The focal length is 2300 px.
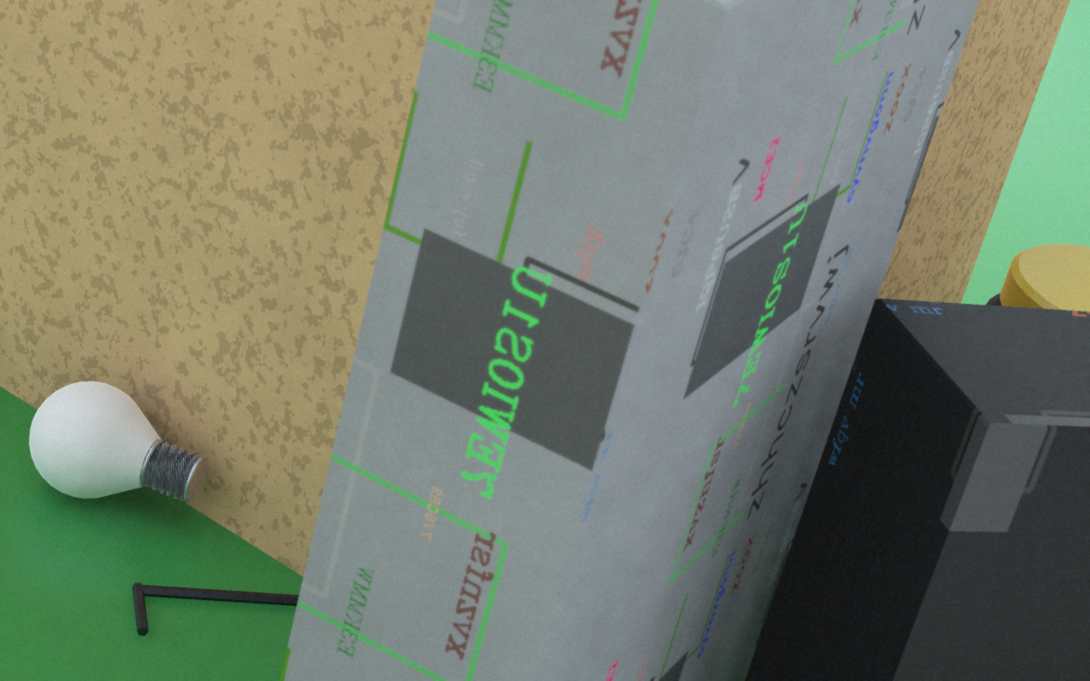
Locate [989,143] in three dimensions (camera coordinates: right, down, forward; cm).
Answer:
(18.7, -8.3, 97.1)

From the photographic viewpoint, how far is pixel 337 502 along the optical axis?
517mm

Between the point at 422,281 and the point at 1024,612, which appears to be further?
the point at 1024,612

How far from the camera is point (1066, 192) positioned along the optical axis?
1248mm

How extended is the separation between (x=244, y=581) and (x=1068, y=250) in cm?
29.4

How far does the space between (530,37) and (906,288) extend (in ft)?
1.749

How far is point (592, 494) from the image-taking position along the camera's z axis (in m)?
0.489

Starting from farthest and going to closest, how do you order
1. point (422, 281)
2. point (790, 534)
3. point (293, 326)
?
point (293, 326) → point (790, 534) → point (422, 281)

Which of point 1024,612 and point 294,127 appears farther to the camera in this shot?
point 294,127

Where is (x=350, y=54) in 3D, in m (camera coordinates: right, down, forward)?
(-0.058, -0.085, 0.685)

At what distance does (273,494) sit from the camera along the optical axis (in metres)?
0.751

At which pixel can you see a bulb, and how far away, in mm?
(107,447), 742 mm

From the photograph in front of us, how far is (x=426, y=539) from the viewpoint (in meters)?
0.509

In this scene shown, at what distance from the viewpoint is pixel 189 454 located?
2.473 feet

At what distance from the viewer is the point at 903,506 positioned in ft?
1.962

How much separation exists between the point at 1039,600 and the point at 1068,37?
97.1 cm

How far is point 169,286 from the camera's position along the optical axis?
75.3cm

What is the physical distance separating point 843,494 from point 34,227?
30.9 centimetres
